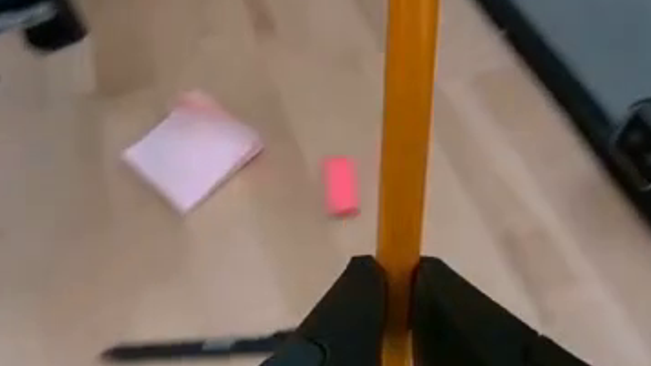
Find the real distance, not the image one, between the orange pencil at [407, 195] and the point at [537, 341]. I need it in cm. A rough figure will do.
~3 centimetres
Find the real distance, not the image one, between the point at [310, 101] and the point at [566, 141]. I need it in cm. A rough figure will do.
~19 centimetres
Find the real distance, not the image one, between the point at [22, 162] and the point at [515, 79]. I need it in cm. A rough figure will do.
~39 centimetres
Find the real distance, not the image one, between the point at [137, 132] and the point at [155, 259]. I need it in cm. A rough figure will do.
~12 centimetres
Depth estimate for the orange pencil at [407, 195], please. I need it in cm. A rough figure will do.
That's 9 centimetres.
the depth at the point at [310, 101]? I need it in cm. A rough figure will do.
46 centimetres from the camera.
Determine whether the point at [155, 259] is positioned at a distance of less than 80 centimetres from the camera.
Yes
